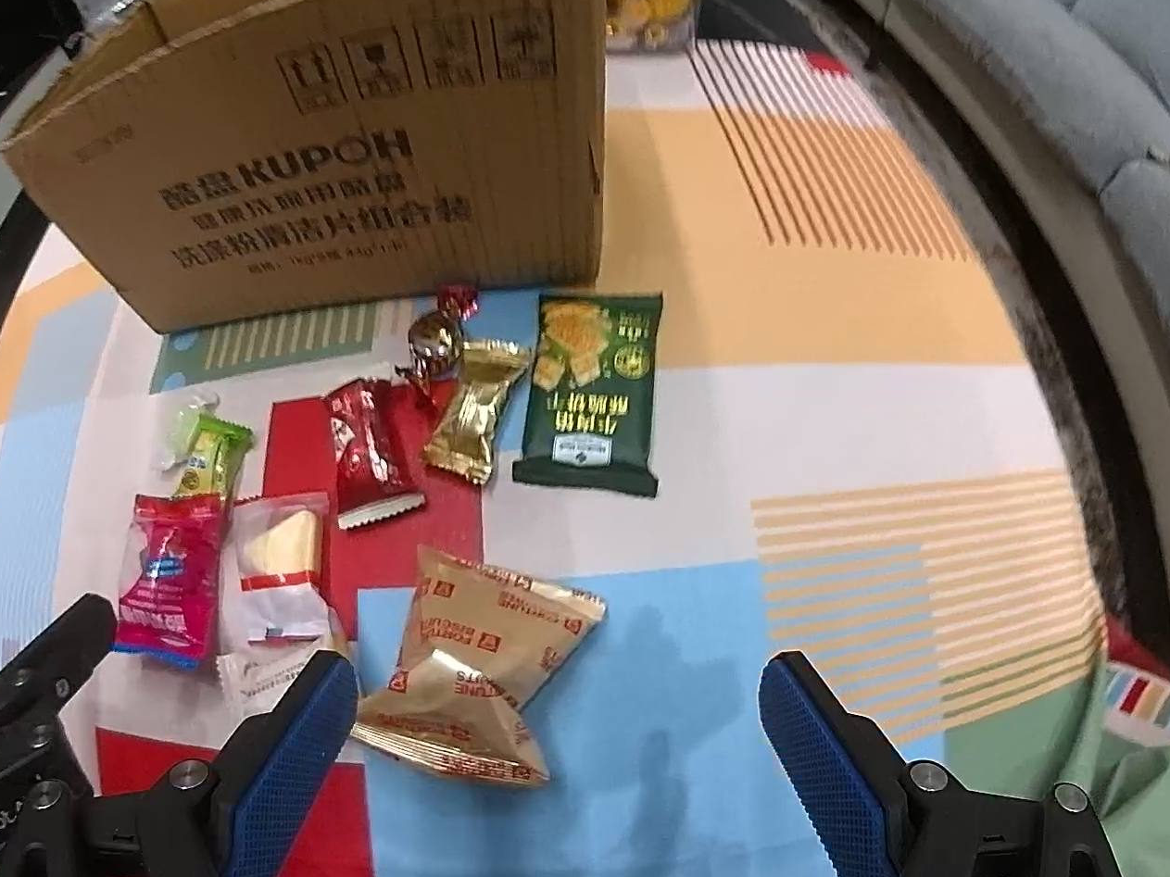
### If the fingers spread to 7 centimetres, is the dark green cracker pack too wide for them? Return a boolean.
False

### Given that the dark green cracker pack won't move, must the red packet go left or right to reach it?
Right.

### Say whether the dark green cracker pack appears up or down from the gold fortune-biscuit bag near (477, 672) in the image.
Up.

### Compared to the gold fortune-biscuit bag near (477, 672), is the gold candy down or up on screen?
Up.

